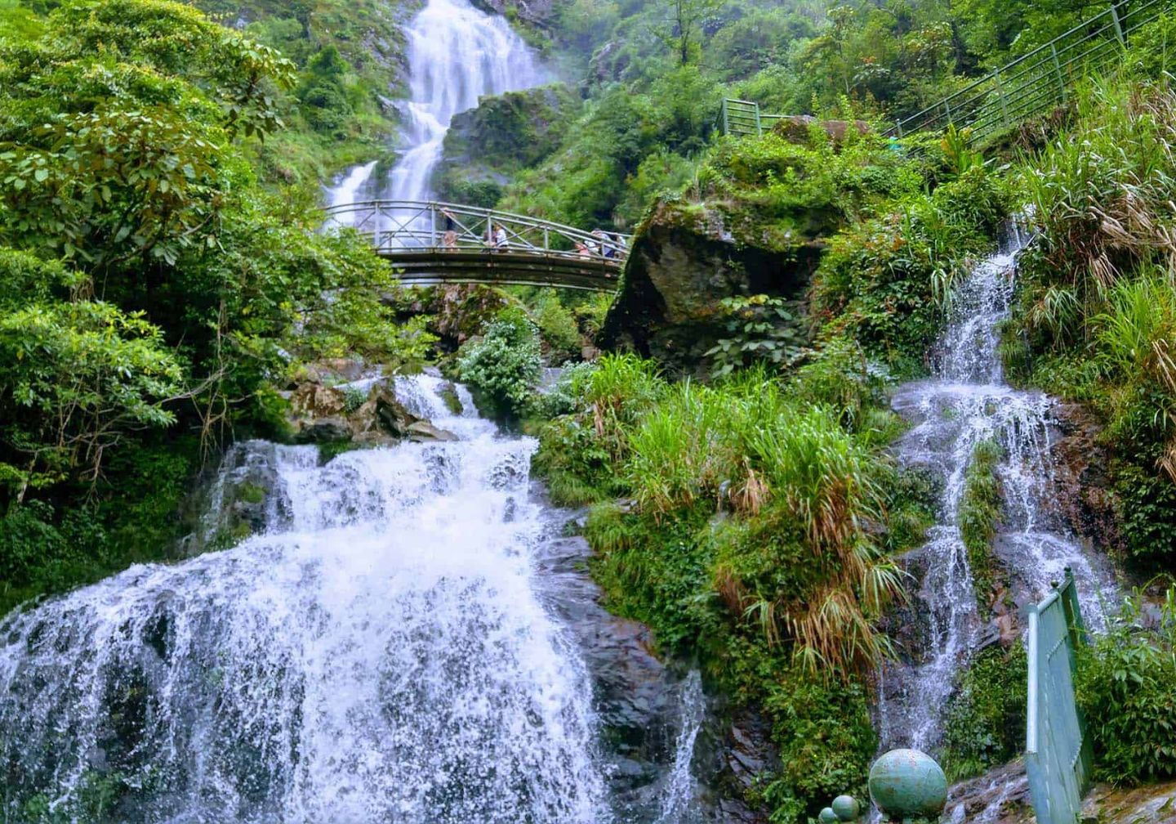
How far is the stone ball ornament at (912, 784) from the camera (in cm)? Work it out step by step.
Edge pixels: (867, 783), (947, 783)
Physical size ≈ 23.9 cm
Size in pixels = 947 − 867 = 80 px
Focal length ≈ 840 px
Depth = focal length × physical size ÷ size in pixels = 840 × 23.9 ÷ 80 = 250.9 cm
